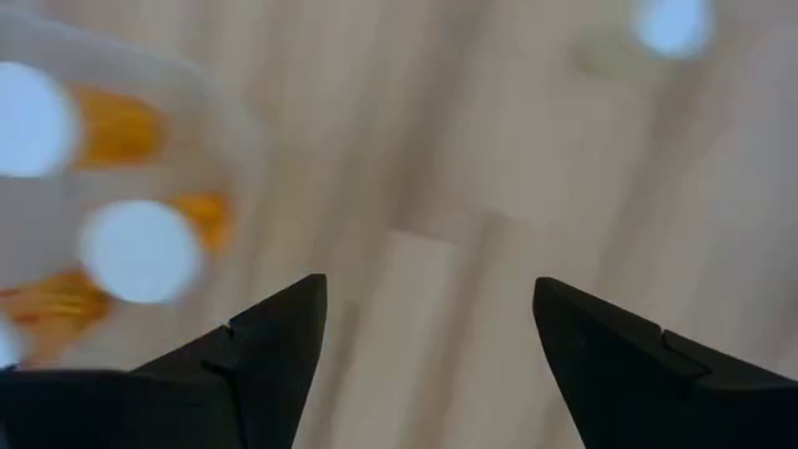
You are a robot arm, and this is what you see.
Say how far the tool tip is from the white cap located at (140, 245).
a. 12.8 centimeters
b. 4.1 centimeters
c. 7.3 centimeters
a

